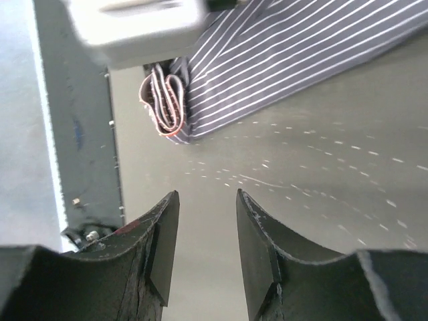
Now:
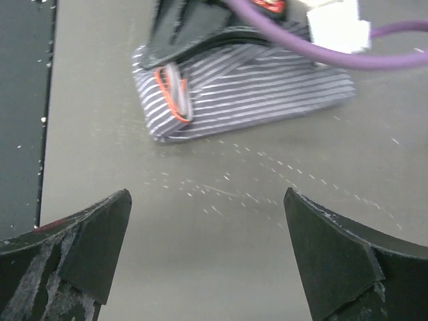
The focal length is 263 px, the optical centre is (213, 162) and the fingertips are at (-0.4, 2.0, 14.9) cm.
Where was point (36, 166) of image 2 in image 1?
[112, 162]
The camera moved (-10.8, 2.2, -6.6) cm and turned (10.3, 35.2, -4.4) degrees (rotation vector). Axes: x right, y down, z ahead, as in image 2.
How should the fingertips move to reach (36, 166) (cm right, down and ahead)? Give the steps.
Match in image 1: (112, 162)
Lens distortion: small
Without the rotation = (112, 162) rotated by (-10.3, -35.2, 4.4) degrees = (-188, 206)
Shift in x = -188 - 36 = -224 px
Pixels from centre = -188 - 213 = -401 px
Depth = (focal length * move right - pixels from centre * move ahead) / shift = (263 * (-10.8) - (-401) * (-6.6)) / (-224) = (-2840.4 - 2646.6) / (-224) = -5487 / (-224) = 24.5 cm
Right of the camera ≈ -16.8 cm
Down from the camera ≈ 0.3 cm
Offset = (right, down, depth) - fingertips = (-16.8, 0.3, 24.5) - (-0.4, 2.0, 14.9) = (-16.4, -1.7, 9.6) cm
Between the fingers? no
